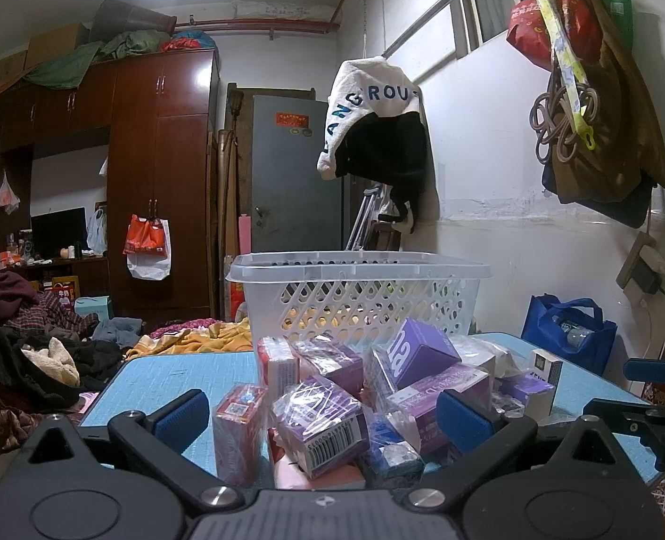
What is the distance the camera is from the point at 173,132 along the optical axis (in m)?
2.253

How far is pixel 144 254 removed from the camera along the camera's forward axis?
2.257 metres

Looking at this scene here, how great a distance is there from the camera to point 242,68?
2808mm

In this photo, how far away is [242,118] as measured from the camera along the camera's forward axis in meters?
2.809

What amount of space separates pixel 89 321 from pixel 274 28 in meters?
2.963

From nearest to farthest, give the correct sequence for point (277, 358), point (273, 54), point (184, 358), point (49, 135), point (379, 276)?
point (277, 358)
point (379, 276)
point (184, 358)
point (49, 135)
point (273, 54)

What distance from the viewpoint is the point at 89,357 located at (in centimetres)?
94.4

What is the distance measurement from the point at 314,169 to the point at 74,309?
221.7cm

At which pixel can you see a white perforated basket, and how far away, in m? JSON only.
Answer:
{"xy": [360, 299], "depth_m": 0.342}

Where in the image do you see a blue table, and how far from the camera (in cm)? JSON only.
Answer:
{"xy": [170, 379], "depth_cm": 35.7}

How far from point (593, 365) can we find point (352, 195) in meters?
2.536

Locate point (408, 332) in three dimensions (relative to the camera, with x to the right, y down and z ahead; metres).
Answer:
(0.059, 0.048, 0.265)

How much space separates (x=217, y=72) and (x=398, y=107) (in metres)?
1.871

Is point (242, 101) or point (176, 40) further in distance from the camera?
point (242, 101)

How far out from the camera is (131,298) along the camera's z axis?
2.309 m

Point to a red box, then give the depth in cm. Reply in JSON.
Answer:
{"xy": [236, 431], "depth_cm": 18.0}

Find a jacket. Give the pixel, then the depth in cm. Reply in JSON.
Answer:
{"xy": [374, 124], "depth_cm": 145.6}

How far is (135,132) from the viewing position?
217.4cm

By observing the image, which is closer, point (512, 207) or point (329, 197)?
point (512, 207)

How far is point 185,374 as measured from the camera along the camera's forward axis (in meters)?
0.371

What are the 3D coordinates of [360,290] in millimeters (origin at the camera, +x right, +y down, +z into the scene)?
(27, 19, 339)

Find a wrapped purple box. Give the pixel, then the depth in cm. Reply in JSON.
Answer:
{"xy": [322, 421], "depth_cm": 17.8}
